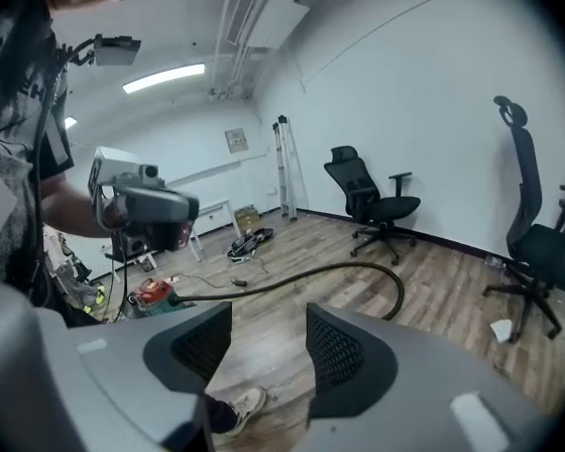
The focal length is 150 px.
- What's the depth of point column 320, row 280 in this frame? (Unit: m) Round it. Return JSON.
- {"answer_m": 1.2}
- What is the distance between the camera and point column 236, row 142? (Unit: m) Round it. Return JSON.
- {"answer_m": 3.2}
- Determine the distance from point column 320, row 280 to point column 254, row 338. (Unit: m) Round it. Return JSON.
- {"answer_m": 0.7}
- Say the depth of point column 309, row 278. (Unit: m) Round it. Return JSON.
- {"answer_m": 1.3}
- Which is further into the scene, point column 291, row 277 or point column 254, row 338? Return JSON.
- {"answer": "point column 291, row 277"}
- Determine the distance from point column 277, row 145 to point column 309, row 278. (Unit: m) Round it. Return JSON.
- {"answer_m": 2.5}
